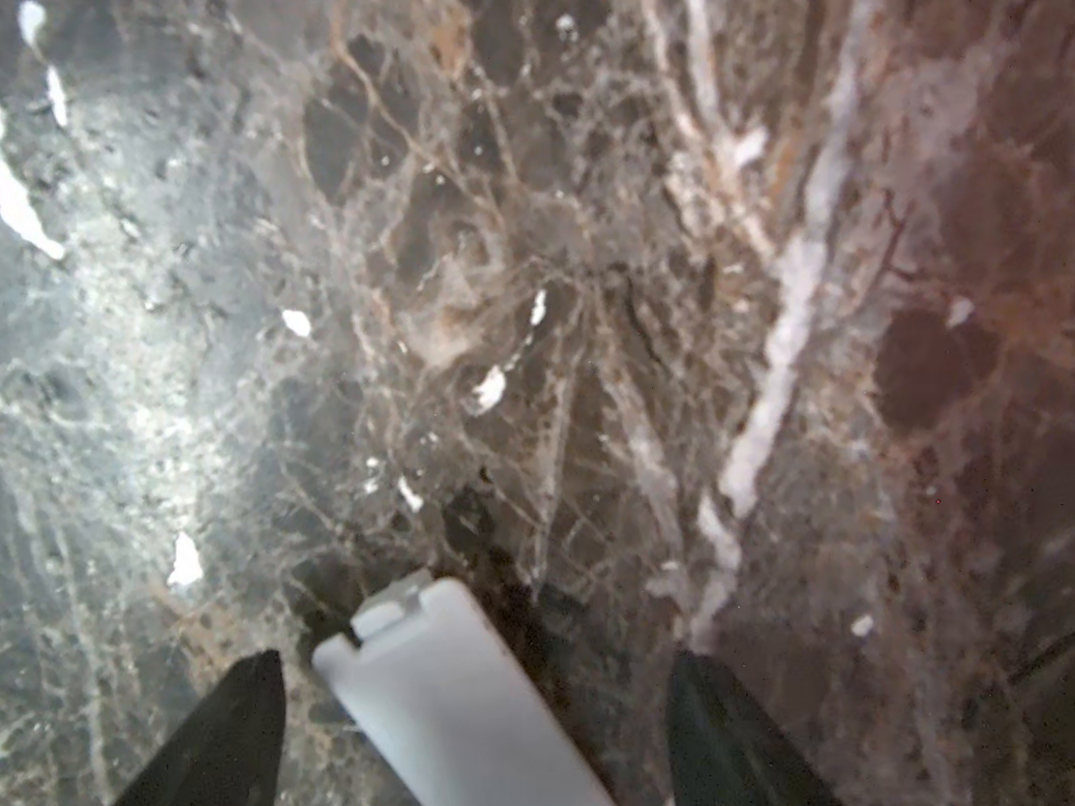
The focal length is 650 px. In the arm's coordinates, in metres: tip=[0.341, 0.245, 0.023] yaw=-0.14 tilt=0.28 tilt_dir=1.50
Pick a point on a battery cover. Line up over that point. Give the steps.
Battery cover: pixel (484, 748)
Going straight down, the gripper lands at: (463, 696)
Offset right in the image ≈ 0.003 m
Offset up in the image ≈ -0.009 m
Image right, in the arm's axes = (cos(yaw), sin(yaw)) = (cos(-0.14), sin(-0.14)) = (0.990, -0.140)
Image up, in the arm's axes = (-sin(yaw), cos(yaw)) = (0.140, 0.990)
Move = offset right × image right + offset up × image up = 0.003 × (0.990, -0.140) + (-0.009) × (0.140, 0.990) = (0.002, -0.009) m
Target = tip + move = (0.341, 0.245) + (0.002, -0.009) = (0.343, 0.236) m
Distance to move = √(0.002² + (-0.009)²) = 0.009 m
Already lined up (within 0.02 m)? 0.009 < 0.02, so yes
